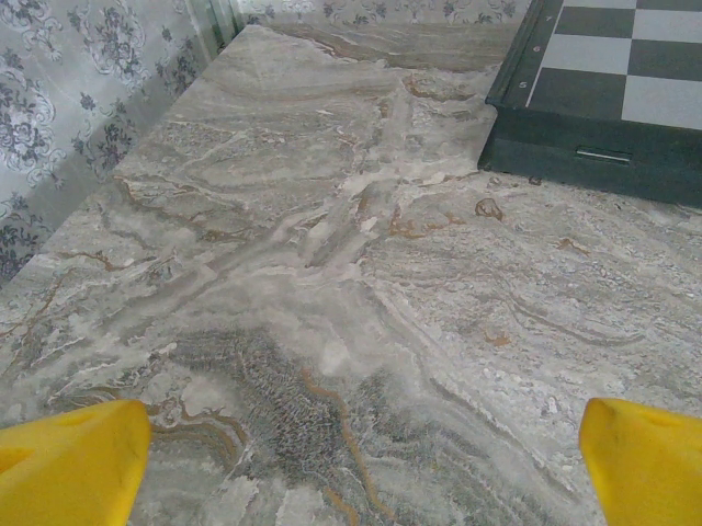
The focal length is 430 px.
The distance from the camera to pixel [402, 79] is 309 mm.
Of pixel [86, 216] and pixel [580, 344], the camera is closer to pixel [580, 344].
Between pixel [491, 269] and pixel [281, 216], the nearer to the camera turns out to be pixel [491, 269].
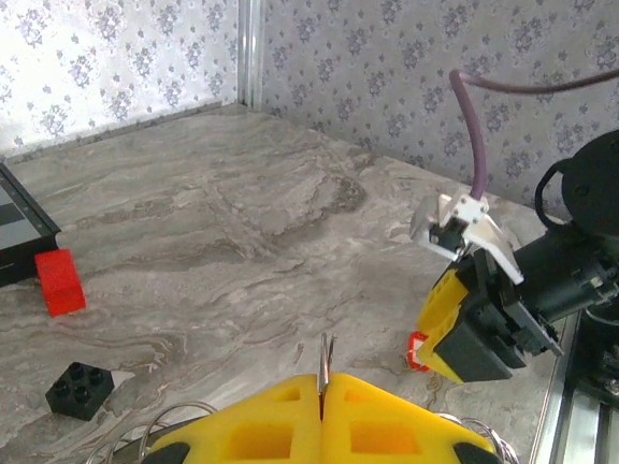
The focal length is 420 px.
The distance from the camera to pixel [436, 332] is 319 mm.
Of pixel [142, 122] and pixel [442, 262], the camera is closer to pixel [442, 262].
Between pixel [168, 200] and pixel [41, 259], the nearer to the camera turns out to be pixel [41, 259].
